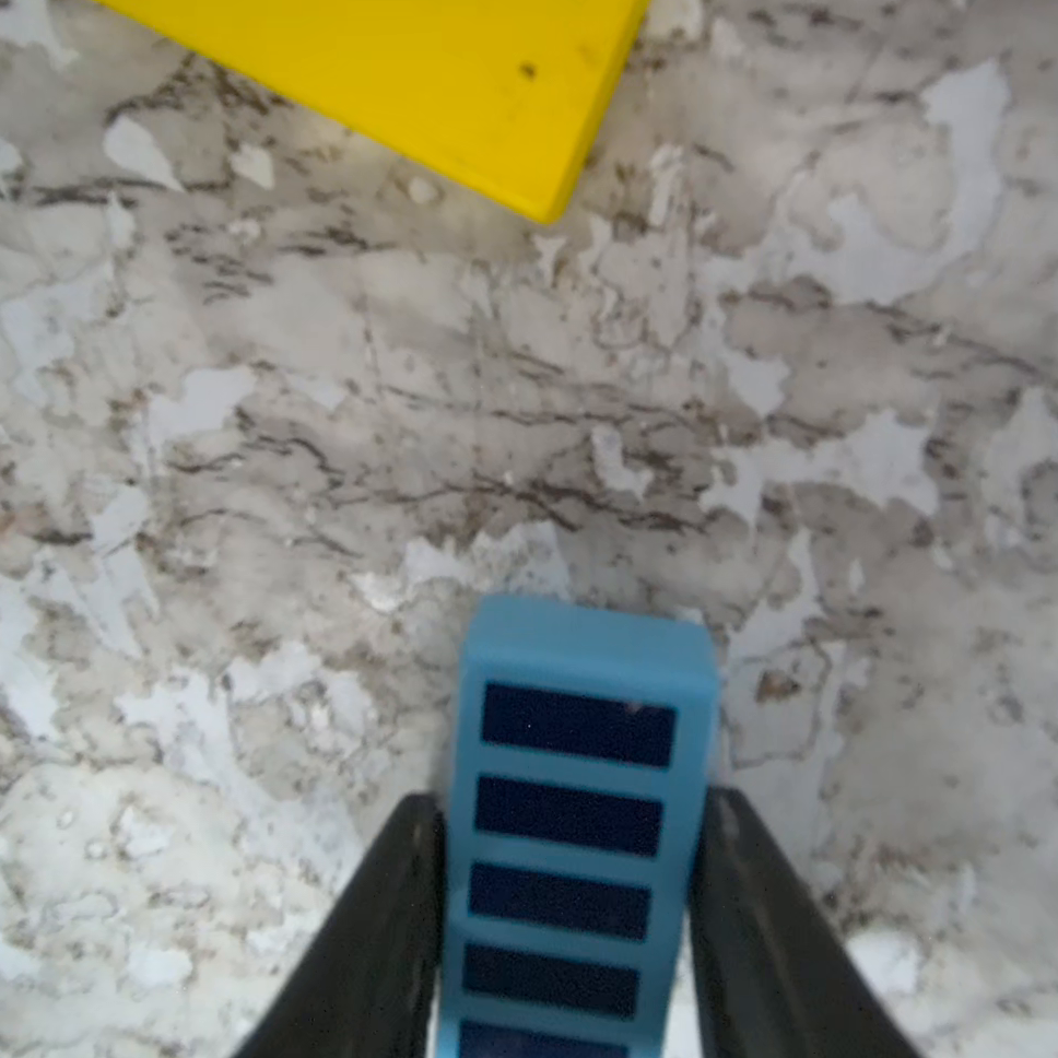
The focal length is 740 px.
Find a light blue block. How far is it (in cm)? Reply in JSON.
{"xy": [586, 689], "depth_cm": 7.9}
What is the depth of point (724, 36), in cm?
7.8
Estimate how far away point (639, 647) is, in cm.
8.3
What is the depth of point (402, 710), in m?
0.10
